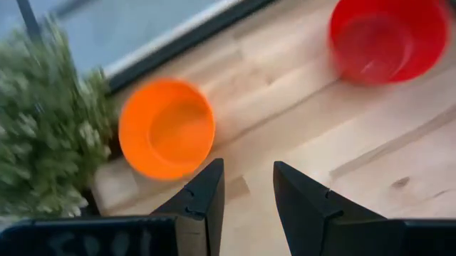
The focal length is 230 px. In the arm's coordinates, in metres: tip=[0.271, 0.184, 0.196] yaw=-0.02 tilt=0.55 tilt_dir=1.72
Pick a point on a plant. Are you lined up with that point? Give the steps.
Plant: pixel (43, 128)
Where the gripper would land: (254, 173)
Error right in the picture ≈ -0.167 m
Error up in the picture ≈ 0.035 m
Picture right, in the arm's axes = (cos(yaw), sin(yaw)) = (cos(-0.02), sin(-0.02)) = (1.000, -0.020)
Picture up, in the arm's axes = (-sin(yaw), cos(yaw)) = (0.020, 1.000)
Move = error right × picture right + error up × picture up = -0.167 × (1.000, -0.020) + 0.035 × (0.020, 1.000) = (-0.166, 0.038) m
Goal = tip + move = (0.271, 0.184) + (-0.166, 0.038) = (0.105, 0.222) m
Length of the move = √((-0.166)² + 0.038²) = 0.170 m
Lined up (within 0.02 m)? 0.170 ≥ 0.02, so no
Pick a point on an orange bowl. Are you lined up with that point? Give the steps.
Orange bowl: pixel (167, 128)
Where the gripper would land: (254, 173)
Error right in the picture ≈ -0.122 m
Error up in the picture ≈ 0.065 m
Picture right, in the arm's axes = (cos(yaw), sin(yaw)) = (cos(-0.02), sin(-0.02)) = (1.000, -0.020)
Picture up, in the arm's axes = (-sin(yaw), cos(yaw)) = (0.020, 1.000)
Move = error right × picture right + error up × picture up = -0.122 × (1.000, -0.020) + 0.065 × (0.020, 1.000) = (-0.121, 0.067) m
Goal = tip + move = (0.271, 0.184) + (-0.121, 0.067) = (0.150, 0.251) m
Length of the move = √((-0.121)² + 0.067²) = 0.138 m
Lined up (within 0.02 m)? 0.138 ≥ 0.02, so no
